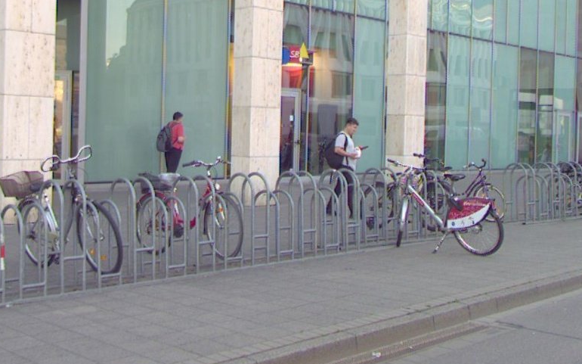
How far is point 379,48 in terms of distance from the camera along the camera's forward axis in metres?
22.5

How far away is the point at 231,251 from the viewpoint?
27.2 feet

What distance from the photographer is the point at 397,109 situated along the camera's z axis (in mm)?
18095

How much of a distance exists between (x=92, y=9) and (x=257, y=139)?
443cm

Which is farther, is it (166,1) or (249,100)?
(166,1)

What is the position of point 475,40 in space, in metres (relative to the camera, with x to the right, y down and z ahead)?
(6.11, -4.65, 26.49)

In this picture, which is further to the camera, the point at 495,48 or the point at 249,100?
the point at 495,48

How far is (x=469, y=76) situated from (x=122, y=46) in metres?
14.4

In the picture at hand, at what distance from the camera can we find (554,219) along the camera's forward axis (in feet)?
44.1

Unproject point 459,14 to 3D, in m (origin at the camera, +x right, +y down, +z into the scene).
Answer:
(5.50, -5.40, 25.77)

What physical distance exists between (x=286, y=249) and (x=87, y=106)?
8041mm

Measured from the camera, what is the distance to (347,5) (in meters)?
21.3

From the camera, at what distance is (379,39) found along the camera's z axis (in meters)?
22.5

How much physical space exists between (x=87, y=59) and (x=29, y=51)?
4.53 m

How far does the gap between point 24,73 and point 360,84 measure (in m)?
12.9

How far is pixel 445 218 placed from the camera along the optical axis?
32.1ft

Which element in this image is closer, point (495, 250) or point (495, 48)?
point (495, 250)

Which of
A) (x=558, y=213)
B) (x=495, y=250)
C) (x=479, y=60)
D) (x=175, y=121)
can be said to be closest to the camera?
(x=495, y=250)

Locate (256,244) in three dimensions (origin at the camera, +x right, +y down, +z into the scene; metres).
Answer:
(-0.48, 0.77, 9.83)

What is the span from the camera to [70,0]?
53.0 ft

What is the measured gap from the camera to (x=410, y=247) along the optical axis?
9829 mm

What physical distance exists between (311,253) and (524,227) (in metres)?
4.71

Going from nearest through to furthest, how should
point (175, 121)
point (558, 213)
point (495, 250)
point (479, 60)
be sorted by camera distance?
point (495, 250), point (558, 213), point (175, 121), point (479, 60)
